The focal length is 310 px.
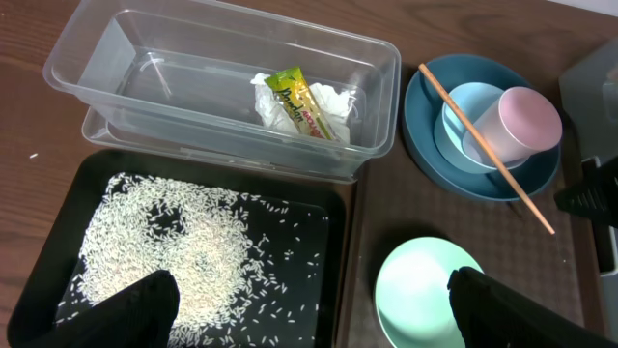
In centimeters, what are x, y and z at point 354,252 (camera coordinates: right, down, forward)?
(4.8, 8.6, 34.7)

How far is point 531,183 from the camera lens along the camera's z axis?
366 millimetres

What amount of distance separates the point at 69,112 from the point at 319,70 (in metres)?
0.302

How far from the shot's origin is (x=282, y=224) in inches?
13.77

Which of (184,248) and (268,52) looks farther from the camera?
(268,52)

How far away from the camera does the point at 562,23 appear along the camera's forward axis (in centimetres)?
53.6

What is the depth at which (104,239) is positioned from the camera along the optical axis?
0.321m

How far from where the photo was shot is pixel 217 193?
35.2cm

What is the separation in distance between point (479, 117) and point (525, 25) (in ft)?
0.955

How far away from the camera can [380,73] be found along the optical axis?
34.6 cm

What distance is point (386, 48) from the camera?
326 mm

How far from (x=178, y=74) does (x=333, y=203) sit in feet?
0.839

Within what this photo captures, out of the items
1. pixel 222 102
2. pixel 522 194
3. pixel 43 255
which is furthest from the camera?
pixel 222 102

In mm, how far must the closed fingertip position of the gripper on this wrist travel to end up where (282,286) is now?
248

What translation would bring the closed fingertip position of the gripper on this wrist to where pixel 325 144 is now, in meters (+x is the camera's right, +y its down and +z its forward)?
(0.014, -0.061, 0.186)

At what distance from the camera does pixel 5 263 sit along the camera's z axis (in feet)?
0.999

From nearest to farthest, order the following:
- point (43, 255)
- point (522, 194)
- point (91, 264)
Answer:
1. point (43, 255)
2. point (91, 264)
3. point (522, 194)

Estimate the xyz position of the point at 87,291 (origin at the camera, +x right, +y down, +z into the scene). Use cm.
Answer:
(-21.8, 11.4, 30.2)

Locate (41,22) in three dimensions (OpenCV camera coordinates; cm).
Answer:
(-35.6, -20.0, 40.9)

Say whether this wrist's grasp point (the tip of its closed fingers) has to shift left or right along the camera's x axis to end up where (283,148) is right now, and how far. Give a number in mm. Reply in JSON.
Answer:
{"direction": "left", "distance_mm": 27}

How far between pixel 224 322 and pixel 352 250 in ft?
0.494

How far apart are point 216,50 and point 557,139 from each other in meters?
0.400

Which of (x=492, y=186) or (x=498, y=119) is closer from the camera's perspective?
(x=498, y=119)

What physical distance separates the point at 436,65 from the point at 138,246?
16.26 inches

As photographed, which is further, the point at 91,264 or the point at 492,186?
the point at 492,186

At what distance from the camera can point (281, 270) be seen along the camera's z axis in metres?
0.333

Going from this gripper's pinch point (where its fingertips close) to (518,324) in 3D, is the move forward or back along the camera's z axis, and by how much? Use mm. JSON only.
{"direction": "back", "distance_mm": 30}
